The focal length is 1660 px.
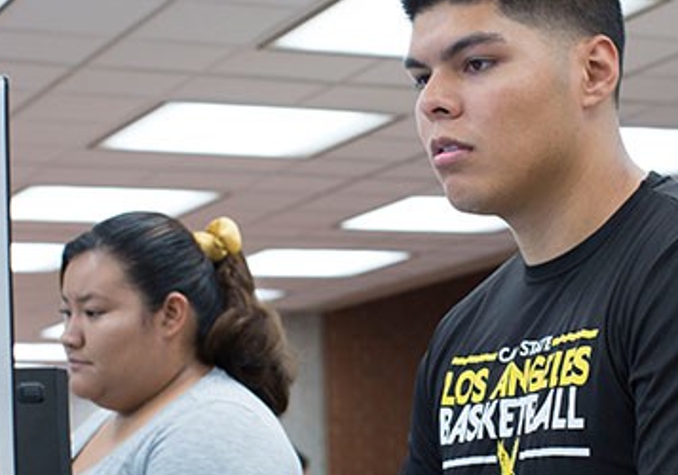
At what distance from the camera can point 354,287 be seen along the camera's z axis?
38.5 feet

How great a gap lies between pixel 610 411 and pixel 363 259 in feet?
30.7

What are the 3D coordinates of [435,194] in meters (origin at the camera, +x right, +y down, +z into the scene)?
(0.50, -0.22, 8.62)

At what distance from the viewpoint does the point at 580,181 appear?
4.42 ft

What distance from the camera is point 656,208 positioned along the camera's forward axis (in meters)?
1.31

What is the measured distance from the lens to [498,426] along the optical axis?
1333mm

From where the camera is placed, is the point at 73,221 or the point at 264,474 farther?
the point at 73,221

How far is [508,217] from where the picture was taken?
1368 mm

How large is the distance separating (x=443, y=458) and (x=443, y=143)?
0.28m

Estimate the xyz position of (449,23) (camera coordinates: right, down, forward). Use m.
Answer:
(0.09, -0.17, 1.36)

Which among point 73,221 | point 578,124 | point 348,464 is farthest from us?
point 348,464

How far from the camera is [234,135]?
7.32 metres

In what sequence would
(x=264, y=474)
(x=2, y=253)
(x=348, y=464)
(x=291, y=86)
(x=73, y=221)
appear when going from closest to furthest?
(x=2, y=253), (x=264, y=474), (x=291, y=86), (x=73, y=221), (x=348, y=464)

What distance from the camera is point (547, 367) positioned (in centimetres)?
130

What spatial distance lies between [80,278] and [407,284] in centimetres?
943

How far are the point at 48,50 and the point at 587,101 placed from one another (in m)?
4.74

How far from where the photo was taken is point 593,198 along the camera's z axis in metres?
1.35

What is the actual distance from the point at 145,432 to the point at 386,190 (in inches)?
250

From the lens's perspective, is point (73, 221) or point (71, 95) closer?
point (71, 95)

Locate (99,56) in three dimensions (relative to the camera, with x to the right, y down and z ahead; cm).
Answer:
(-86, -65, 600)

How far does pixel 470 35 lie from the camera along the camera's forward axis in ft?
4.38

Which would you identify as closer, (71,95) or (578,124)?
(578,124)

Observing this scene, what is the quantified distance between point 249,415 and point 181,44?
385cm
